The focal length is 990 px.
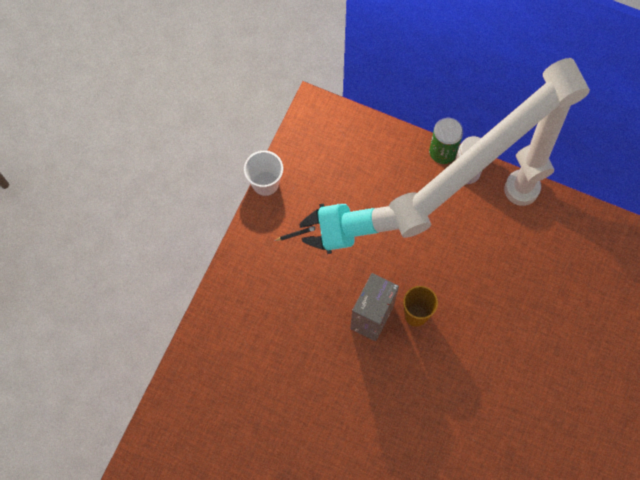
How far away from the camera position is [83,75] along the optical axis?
3.44 m

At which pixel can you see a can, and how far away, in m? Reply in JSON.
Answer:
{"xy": [446, 140], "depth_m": 2.216}

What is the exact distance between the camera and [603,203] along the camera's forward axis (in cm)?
229.6

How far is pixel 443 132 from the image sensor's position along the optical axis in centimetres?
222.3

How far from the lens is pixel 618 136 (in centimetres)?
259.3

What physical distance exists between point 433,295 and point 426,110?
950 mm

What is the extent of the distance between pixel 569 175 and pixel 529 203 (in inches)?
26.53

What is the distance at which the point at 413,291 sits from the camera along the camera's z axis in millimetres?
2132

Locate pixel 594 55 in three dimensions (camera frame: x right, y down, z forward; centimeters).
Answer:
(64.4, -43.3, 231.5)

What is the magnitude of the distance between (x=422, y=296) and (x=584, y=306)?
1.229 ft

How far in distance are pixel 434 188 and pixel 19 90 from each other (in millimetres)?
2062

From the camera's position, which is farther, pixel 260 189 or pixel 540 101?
pixel 260 189

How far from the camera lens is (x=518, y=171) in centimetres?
228.5

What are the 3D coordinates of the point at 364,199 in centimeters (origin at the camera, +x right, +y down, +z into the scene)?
(10.4, -9.4, 230.2)

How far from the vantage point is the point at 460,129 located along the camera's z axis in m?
2.23

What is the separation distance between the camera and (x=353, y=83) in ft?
9.72

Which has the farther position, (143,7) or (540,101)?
(143,7)

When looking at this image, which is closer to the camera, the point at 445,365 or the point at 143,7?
the point at 445,365
